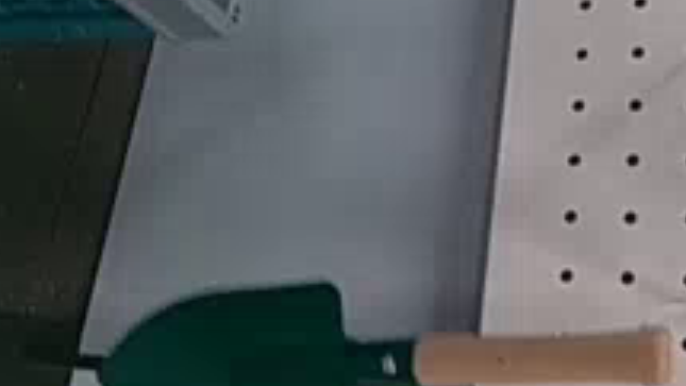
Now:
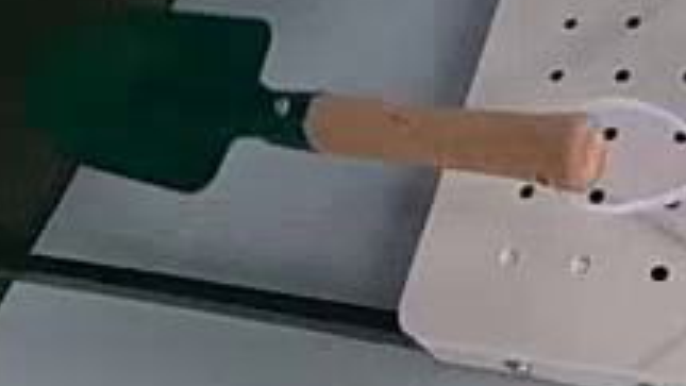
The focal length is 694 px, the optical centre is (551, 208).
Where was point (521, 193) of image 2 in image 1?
[562, 275]
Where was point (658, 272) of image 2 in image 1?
out of view
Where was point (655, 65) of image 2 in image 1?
[661, 149]
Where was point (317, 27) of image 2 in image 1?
[315, 88]
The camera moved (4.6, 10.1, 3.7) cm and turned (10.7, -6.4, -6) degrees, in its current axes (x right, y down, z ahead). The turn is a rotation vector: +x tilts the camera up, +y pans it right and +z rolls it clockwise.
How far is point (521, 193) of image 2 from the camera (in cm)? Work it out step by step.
Match in image 1: (562, 275)
Lens distortion: small
With the camera's turn undone = (562, 275) rotated by (-10.7, 6.4, 6) degrees = (628, 416)
Parallax in y = 416 − 193 = 223 px
Pixels from centre = 416 − 208 = 208 px
Depth = (focal length × move down − pixels from centre × move ahead) / parallax = (694 × 10.1 − 208 × 3.7) / 223 = (7009.4 − 769.6) / 223 = 6239.8 / 223 = 28.0 cm
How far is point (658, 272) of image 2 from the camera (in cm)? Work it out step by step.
Match in image 1: out of view, so can't triangulate
Depth ≈ 24.7 cm
